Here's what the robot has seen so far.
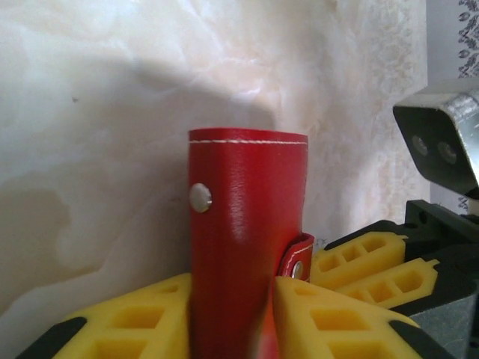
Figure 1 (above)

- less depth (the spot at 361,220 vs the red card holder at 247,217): red card holder at 247,217
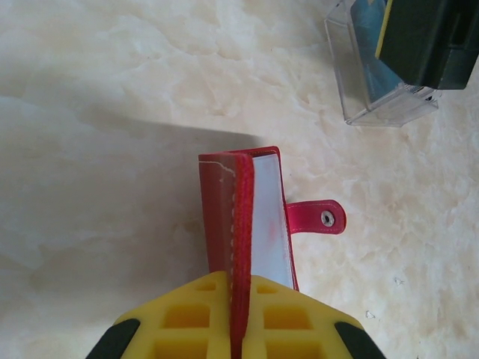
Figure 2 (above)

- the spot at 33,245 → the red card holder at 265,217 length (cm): 11.1
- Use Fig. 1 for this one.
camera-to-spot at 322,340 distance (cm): 5.8
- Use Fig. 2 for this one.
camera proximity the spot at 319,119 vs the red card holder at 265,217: red card holder at 265,217
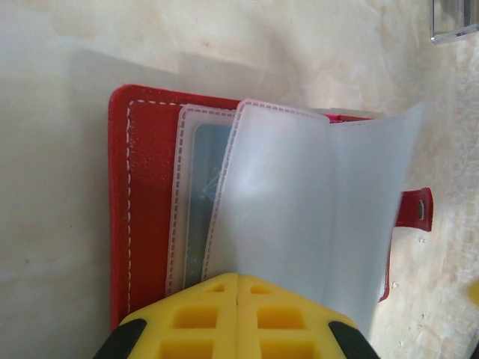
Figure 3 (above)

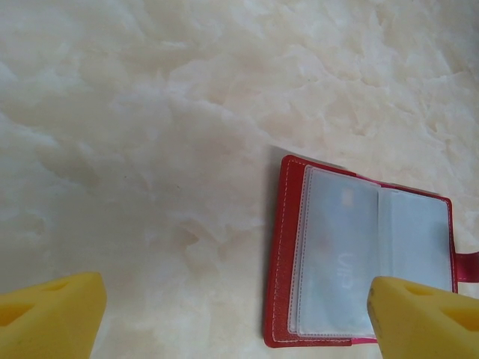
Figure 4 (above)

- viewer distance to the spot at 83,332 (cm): 8.3
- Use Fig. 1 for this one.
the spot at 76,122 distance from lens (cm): 7.3
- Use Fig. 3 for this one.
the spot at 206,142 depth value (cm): 7.8
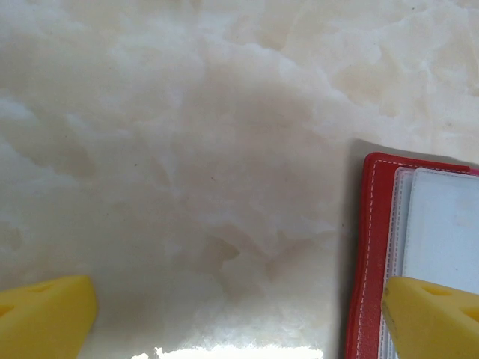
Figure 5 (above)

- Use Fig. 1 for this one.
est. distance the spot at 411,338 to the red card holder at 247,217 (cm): 4.2
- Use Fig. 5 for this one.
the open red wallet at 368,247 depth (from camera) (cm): 11.4
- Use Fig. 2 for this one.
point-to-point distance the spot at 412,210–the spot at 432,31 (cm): 20.3
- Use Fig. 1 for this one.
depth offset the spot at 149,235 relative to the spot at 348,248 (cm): -5.9
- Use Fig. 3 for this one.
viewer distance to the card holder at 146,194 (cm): 7.0
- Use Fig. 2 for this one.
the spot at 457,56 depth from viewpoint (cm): 14.9
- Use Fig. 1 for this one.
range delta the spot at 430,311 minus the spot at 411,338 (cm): 4.0
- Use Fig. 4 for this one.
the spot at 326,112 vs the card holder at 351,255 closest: card holder at 351,255
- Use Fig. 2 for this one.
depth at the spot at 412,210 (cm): 30.0
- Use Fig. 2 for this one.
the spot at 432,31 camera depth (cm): 14.9
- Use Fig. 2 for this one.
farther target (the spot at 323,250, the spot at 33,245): spot at 323,250
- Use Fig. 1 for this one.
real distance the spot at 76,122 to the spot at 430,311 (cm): 12.3
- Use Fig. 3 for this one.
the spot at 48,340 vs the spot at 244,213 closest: spot at 48,340
